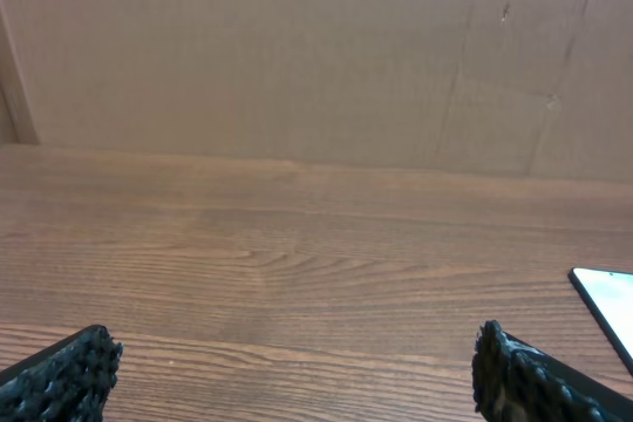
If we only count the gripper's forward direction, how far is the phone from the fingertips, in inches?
~7.8 inches.
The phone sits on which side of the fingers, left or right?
Right.
